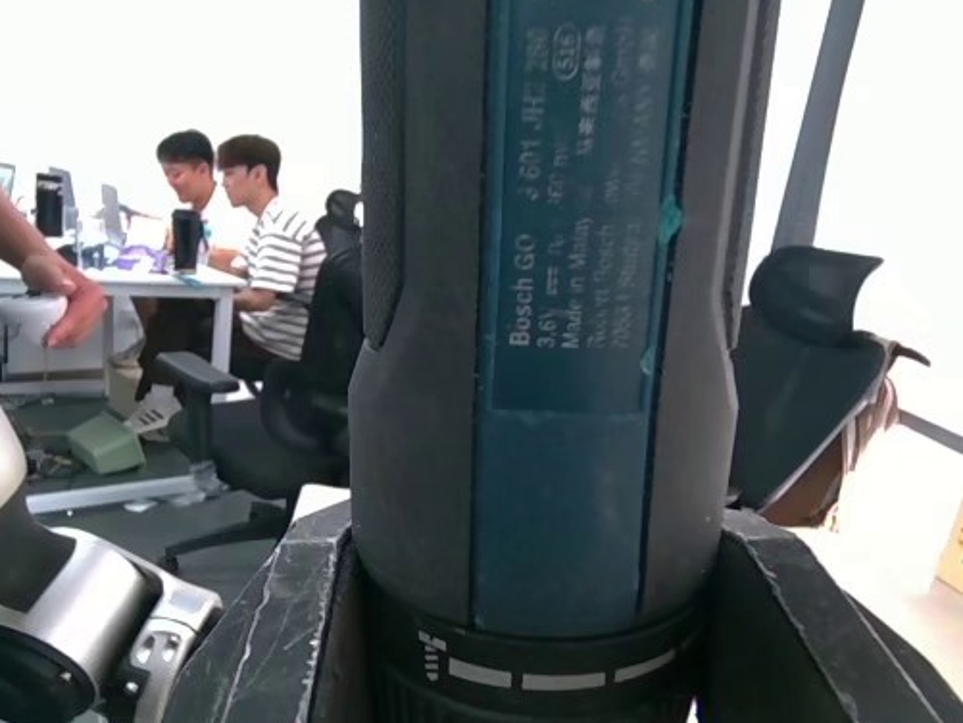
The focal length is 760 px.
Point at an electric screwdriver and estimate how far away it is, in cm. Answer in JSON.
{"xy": [558, 227], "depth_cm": 6.0}
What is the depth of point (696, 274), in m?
0.063
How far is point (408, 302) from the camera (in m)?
0.065
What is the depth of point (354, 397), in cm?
7.2
